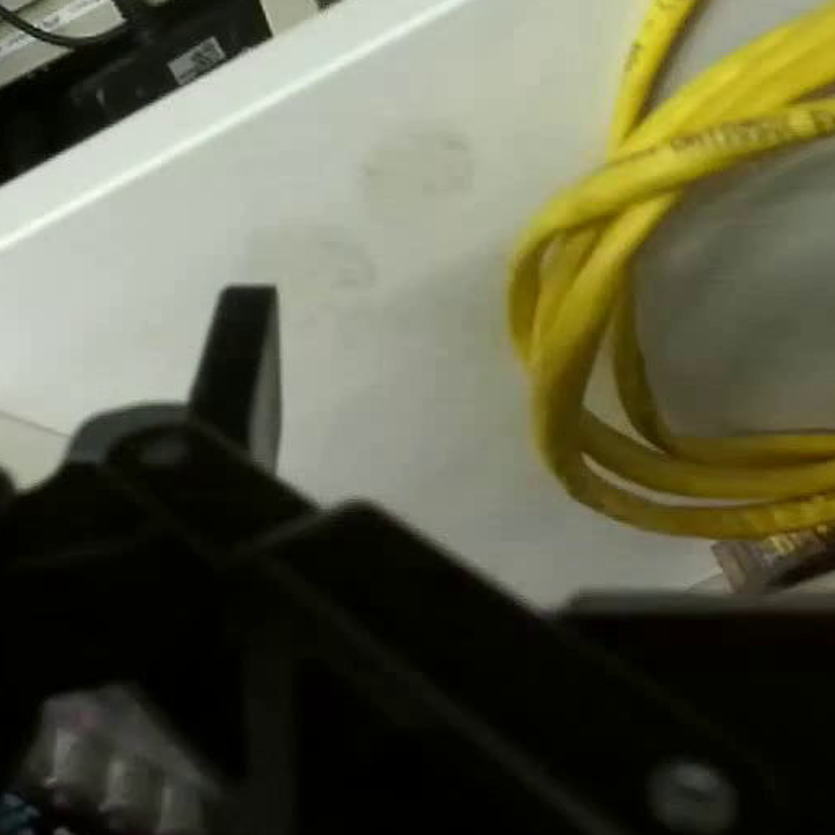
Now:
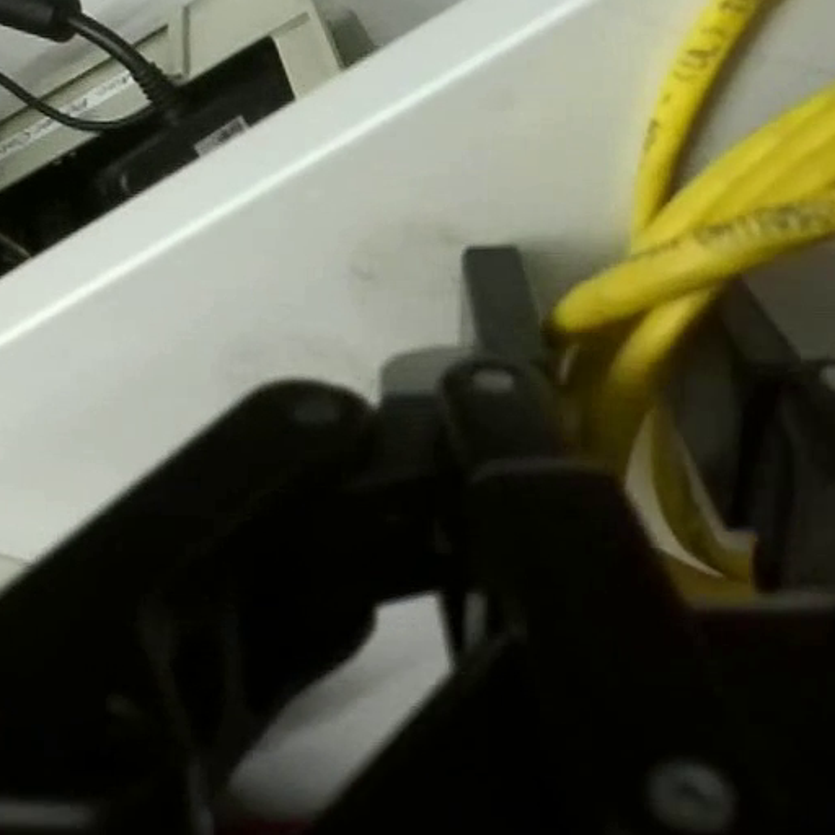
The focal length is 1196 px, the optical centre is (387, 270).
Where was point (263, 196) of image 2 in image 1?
[288, 98]
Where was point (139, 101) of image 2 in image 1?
[113, 19]
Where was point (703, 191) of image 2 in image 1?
[679, 106]
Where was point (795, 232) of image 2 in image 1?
[753, 142]
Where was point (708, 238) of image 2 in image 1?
[681, 147]
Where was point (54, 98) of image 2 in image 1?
[27, 13]
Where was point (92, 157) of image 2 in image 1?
[65, 72]
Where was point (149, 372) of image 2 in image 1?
[173, 256]
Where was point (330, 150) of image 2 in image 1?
[343, 63]
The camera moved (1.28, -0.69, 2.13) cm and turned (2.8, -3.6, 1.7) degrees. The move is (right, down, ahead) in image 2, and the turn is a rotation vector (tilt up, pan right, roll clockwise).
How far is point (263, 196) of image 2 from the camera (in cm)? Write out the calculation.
Match in image 1: (288, 98)
Lens distortion: small
With the camera's turn undone = (288, 98) rotated by (-2.8, 3.6, -1.7) degrees = (360, 160)
Parallax in x = 360 - 263 = 97 px
Pixels from centre = 360 - 387 = -27 px
Depth = (focal length · move right - pixels from centre · move ahead) / parallax = (1196 · 1.28 - (-27) · 2.13) / 97 = (1530.88 - (-57.51)) / 97 = 1588.39 / 97 = 16.4 cm
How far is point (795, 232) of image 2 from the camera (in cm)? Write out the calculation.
Match in image 1: (753, 142)
Lens distortion: small
With the camera's turn undone = (753, 142) rotated by (-2.8, 3.6, -1.7) degrees = (832, 187)
Parallax in y = 187 - 232 = -45 px
Pixels from centre = 187 - 270 = -83 px
Depth = (focal length · move down - pixels from centre · move ahead) / parallax = (1196 · (-0.69) - (-83) · 2.13) / (-45) = (-825.24 - (-176.79)) / (-45) = -648.45 / (-45) = 14.4 cm
